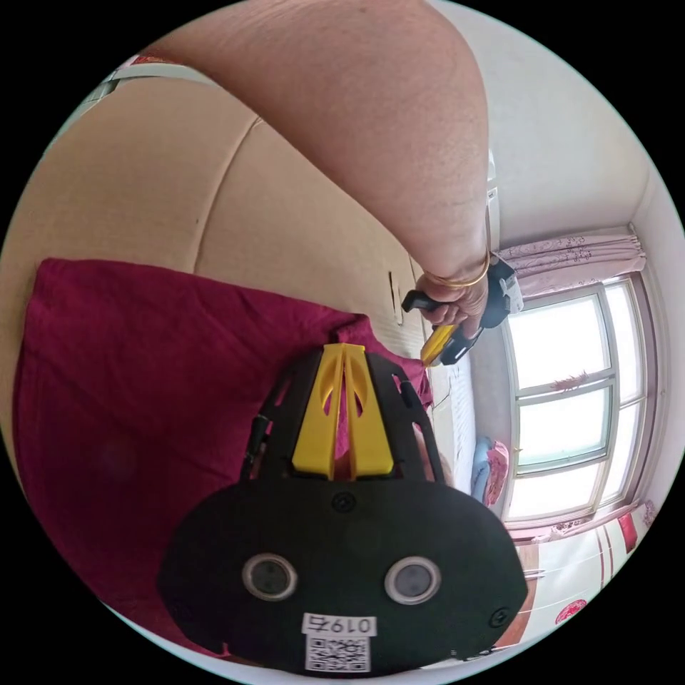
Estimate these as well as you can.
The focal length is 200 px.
> The point at (511,252): less than 90 cm from camera?
Nope.
> The point at (168,281) and the point at (444,402): which is further from the camera? Answer in a sentence.
When the point at (168,281) and the point at (444,402) are compared by camera distance, the farther is the point at (444,402).
> If I'm looking through this camera, how far away is the point at (454,431) in cm? Answer in a sentence.
The point at (454,431) sits 118.1 cm from the camera.
> Where along the depth axis is the point at (481,459), counting from the camera in cm? Answer in a sentence.
The point at (481,459) lies at roughly 186.9 cm from the camera.
> Please report the distance between the lens and the point at (371,322). Answer in cm. Answer in a sentence.
Measured from the camera, the point at (371,322) is 41.8 cm away.
